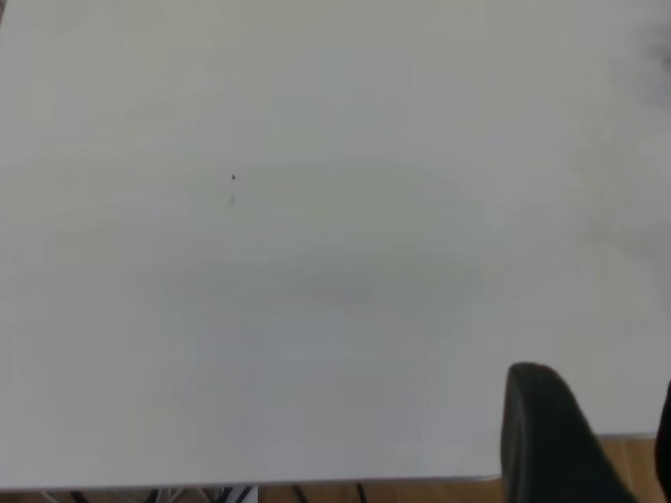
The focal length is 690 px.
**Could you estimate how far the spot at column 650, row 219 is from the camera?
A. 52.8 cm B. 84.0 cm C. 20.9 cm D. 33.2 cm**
A.

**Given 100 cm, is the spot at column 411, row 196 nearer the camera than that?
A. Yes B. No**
A.

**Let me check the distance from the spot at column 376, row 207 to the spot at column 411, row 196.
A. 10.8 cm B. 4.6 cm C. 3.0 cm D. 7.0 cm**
C.

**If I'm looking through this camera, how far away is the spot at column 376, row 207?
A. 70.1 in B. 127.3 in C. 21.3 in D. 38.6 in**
C.

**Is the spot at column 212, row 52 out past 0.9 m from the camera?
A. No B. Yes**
A.

